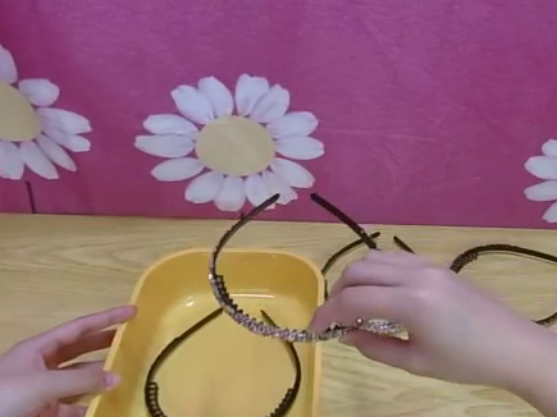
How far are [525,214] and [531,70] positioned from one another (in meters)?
0.206

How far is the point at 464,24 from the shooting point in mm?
548

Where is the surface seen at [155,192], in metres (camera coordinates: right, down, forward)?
(-0.129, -0.020, 0.718)

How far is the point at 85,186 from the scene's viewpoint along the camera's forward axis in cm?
72.1

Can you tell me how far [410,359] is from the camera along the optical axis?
14.74 inches

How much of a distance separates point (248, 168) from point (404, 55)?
215mm

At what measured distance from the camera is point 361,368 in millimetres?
573

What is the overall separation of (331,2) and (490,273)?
34.1cm

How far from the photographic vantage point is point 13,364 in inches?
19.12

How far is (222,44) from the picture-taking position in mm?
589

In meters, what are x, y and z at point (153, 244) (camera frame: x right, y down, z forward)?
(-0.131, 0.041, 0.720)

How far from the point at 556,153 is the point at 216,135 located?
353mm

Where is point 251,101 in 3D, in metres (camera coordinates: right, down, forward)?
(-0.026, -0.117, 0.635)

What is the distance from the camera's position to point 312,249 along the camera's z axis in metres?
0.705

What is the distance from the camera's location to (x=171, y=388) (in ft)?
1.865

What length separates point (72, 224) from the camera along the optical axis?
29.53 inches
